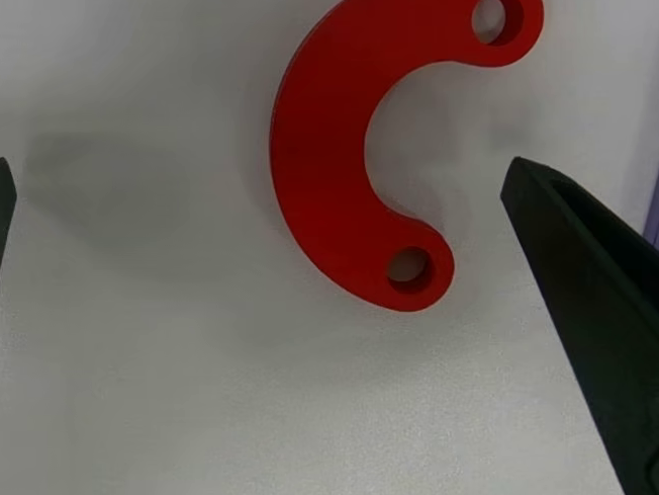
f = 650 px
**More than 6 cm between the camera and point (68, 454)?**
yes

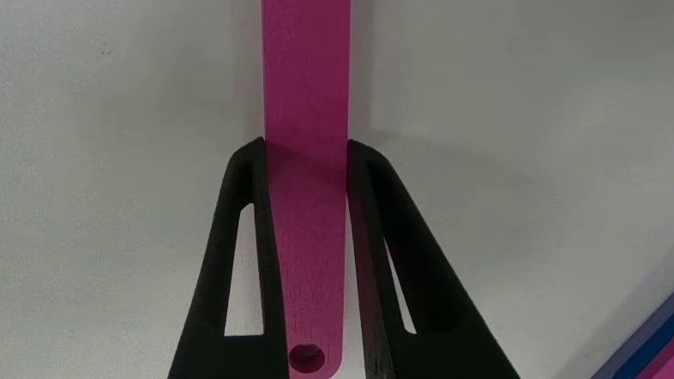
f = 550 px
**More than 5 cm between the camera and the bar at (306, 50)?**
yes

